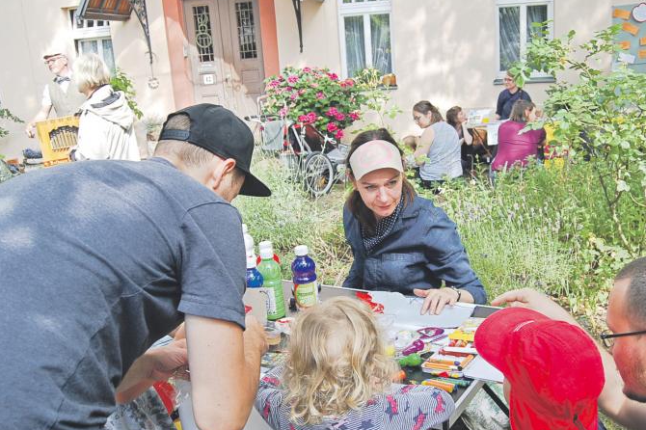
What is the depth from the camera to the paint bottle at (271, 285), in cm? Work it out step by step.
Opposite edges: (264, 240), (279, 319)
Physical span across the view ≈ 30.2 cm
Span in the image = √((279 - 264)² + (319 - 240)²) = 80 px
Focal length ≈ 660 px
Depth = focal length · physical span / span in the image = 660 · 30.2 / 80 = 249.2 cm
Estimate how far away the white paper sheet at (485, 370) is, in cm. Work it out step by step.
Opposite edges: (471, 360), (501, 382)
Physical span across the view ≈ 10.7 cm
Span in the image = √((501 - 471)² + (382 - 360)²) = 37 px
Depth = focal length · physical span / span in the image = 660 · 10.7 / 37 = 190.9 cm
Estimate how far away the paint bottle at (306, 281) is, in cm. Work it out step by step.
Opposite edges: (302, 244), (306, 307)
Physical span across the view ≈ 23.9 cm
Span in the image = √((306 - 302)² + (307 - 244)²) = 63 px
Depth = focal length · physical span / span in the image = 660 · 23.9 / 63 = 250.4 cm
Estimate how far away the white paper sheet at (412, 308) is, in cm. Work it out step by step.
Opposite edges: (367, 303), (469, 319)
Physical span across the view ≈ 37.2 cm
Span in the image = √((469 - 367)² + (319 - 303)²) = 103 px
Depth = focal length · physical span / span in the image = 660 · 37.2 / 103 = 238.4 cm
